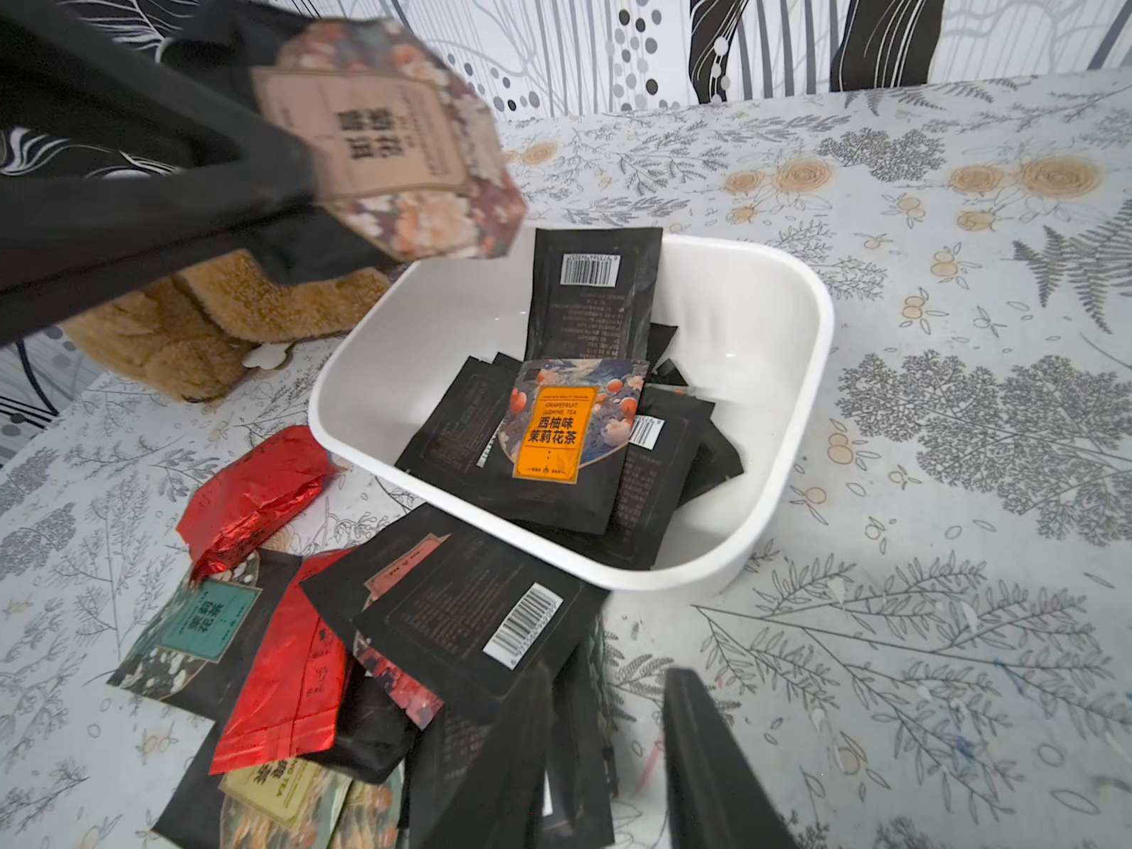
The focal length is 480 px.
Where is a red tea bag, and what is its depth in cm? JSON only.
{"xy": [266, 487], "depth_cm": 28.4}
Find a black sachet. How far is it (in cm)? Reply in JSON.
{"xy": [596, 269], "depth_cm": 25.9}
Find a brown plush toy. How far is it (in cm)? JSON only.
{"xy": [176, 334], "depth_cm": 35.1}
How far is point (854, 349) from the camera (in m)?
0.258
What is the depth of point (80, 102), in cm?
11.1
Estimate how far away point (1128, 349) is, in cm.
22.0
